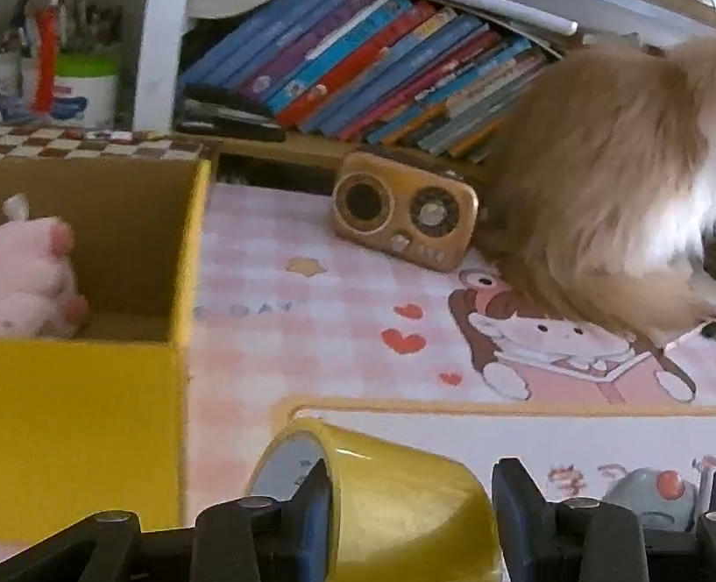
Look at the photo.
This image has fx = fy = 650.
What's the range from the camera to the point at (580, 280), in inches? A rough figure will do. About 23 in.
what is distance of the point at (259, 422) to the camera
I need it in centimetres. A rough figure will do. About 37 cm.
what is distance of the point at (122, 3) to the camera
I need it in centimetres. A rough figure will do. About 83 cm.
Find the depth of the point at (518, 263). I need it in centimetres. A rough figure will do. About 61 cm.
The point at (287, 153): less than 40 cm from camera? No.
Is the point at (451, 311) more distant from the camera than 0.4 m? Yes.
